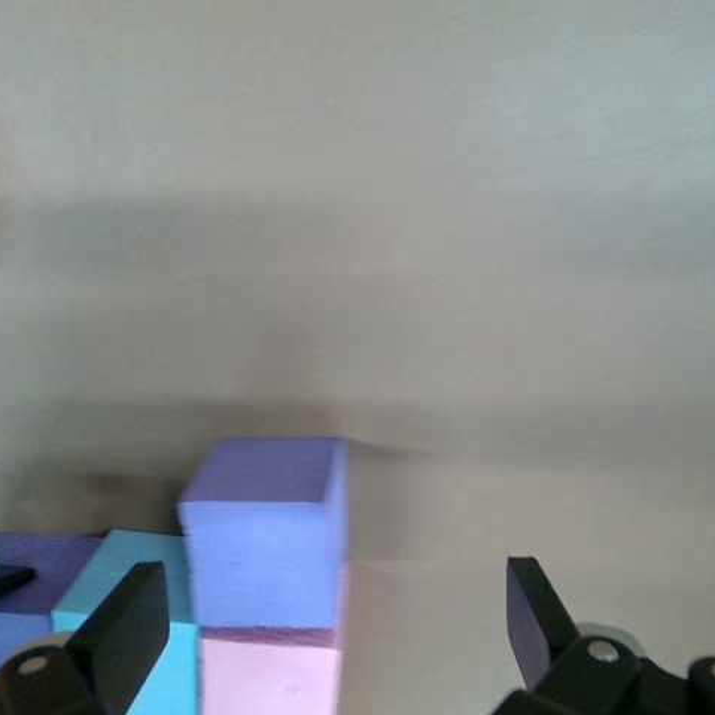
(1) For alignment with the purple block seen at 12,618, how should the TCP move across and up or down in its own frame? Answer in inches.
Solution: Shift 5.3 in to the left and 2.0 in down.
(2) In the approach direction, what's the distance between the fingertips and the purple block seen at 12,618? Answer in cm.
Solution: 6.2 cm more.
